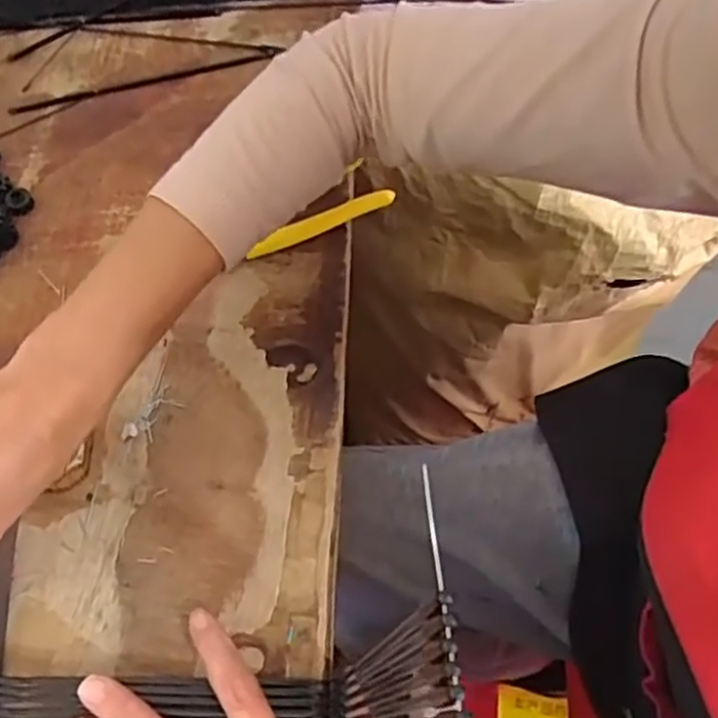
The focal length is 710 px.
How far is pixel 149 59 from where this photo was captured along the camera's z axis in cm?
55.5

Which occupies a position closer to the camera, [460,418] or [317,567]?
[317,567]

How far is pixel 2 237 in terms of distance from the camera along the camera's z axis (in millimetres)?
450

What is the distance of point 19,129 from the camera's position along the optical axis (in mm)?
512

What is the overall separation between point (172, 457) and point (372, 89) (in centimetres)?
22.6

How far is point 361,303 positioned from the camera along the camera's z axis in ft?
2.469

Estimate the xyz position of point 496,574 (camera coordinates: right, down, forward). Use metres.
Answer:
(0.090, 0.146, 0.496)

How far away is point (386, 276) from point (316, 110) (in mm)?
378

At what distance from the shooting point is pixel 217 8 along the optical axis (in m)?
0.575

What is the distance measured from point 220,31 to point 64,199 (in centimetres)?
19.8

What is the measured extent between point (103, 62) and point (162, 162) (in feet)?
0.393

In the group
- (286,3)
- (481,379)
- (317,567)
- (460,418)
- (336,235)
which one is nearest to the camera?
(317,567)

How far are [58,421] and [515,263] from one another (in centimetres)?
45.7

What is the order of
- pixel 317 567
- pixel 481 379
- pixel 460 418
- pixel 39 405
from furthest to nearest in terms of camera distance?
pixel 460 418 → pixel 481 379 → pixel 317 567 → pixel 39 405

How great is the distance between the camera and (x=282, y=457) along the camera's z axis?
1.313ft

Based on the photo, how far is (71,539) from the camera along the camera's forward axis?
0.368m

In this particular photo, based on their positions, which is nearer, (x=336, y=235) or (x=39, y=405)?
(x=39, y=405)

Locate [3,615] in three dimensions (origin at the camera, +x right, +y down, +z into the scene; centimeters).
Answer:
(-18.6, 13.5, 34.4)

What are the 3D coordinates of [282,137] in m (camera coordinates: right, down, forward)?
(-0.039, -0.111, 0.354)

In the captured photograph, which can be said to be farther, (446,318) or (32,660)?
(446,318)

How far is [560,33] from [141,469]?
29.4cm

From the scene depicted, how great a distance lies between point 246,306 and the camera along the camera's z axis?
44.7cm

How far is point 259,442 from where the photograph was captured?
1.328 feet
